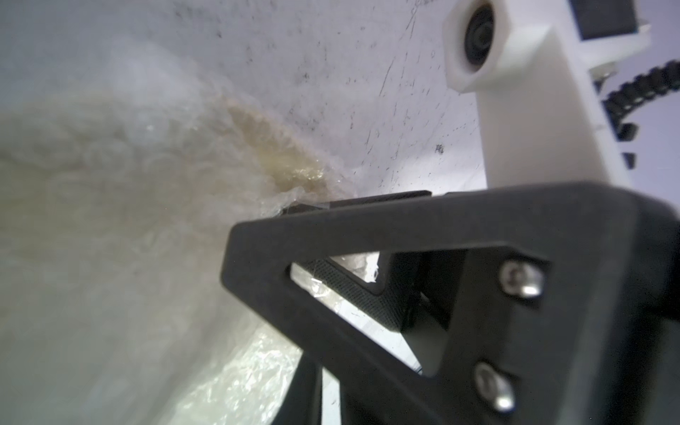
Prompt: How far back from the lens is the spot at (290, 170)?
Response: 120 millimetres

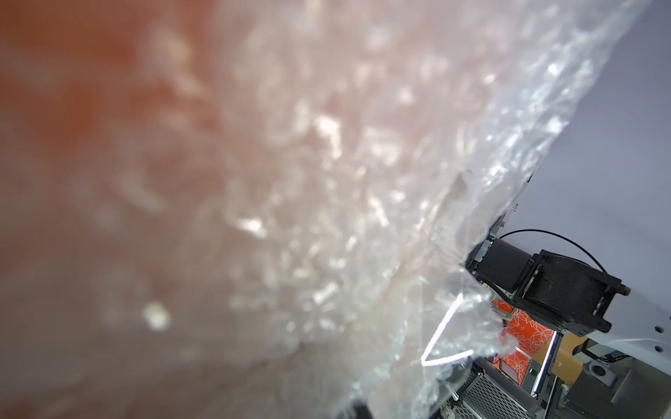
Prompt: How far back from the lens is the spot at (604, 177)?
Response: 476 millimetres

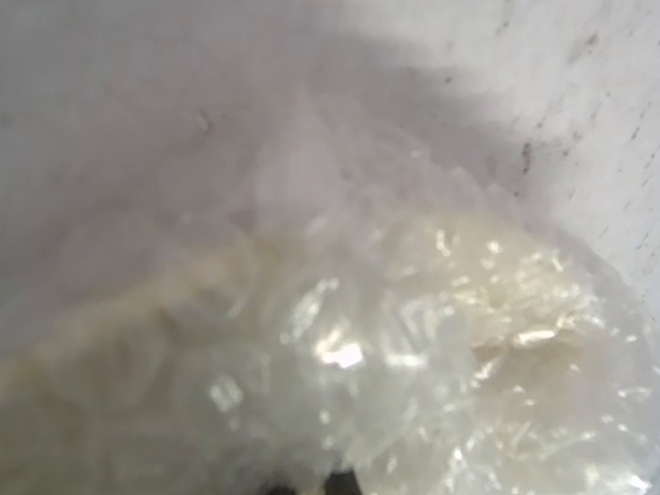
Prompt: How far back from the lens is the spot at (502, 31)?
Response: 77 millimetres

